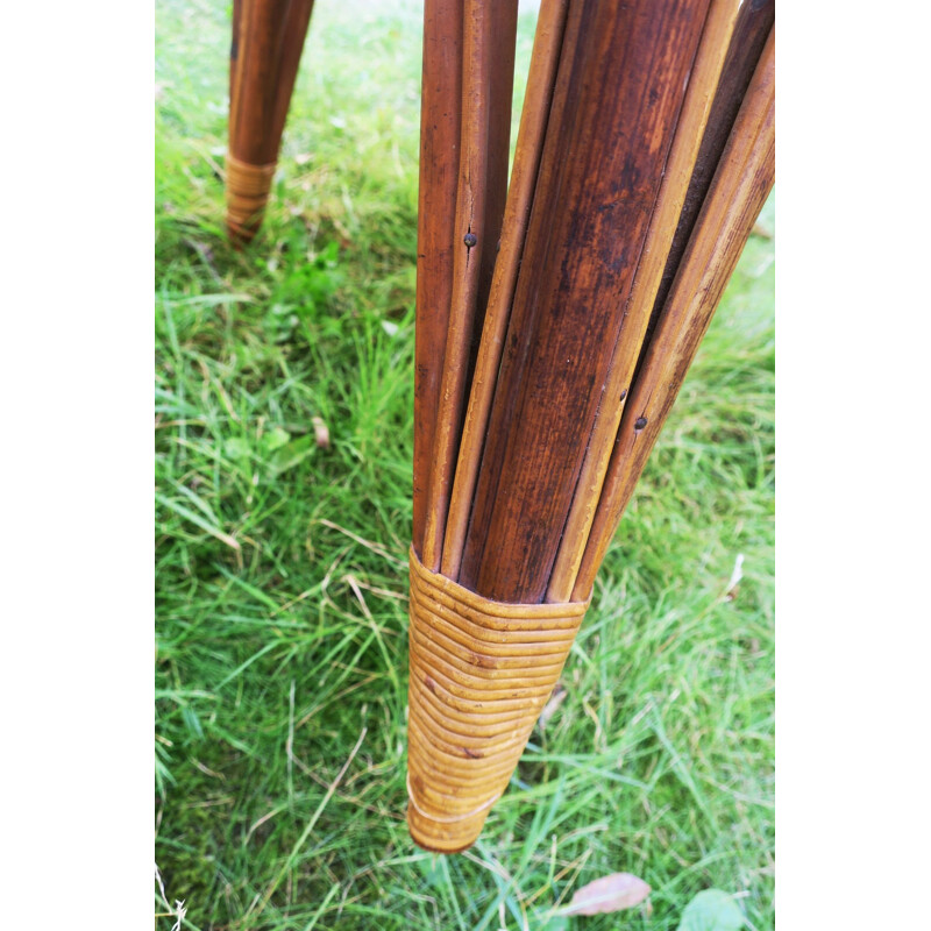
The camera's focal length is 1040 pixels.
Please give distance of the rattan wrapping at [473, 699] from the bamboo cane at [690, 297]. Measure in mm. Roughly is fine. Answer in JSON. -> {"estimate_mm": 162}
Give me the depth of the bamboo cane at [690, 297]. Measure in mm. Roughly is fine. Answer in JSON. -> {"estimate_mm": 346}
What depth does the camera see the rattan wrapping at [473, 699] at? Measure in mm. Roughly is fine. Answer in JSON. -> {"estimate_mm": 378}
